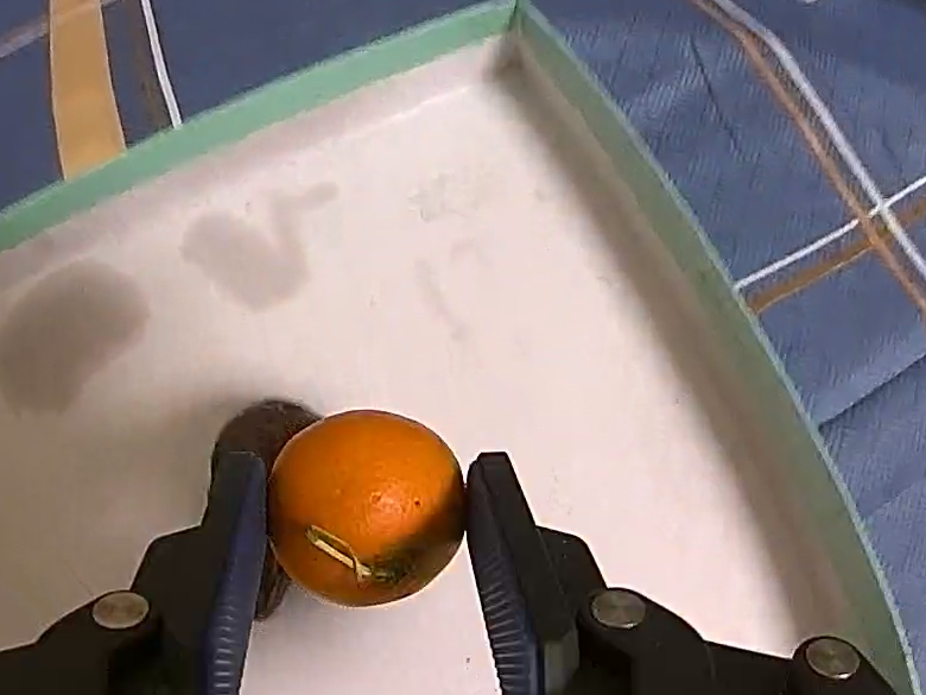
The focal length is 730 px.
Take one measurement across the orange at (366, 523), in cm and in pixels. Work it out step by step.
Actual size ≈ 3.3 cm
Opposite edges: (366, 410), (366, 604)
Size in the image = 604 - 410 = 194 px
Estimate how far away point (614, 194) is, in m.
0.199
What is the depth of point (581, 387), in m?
0.184
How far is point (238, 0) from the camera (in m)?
0.270
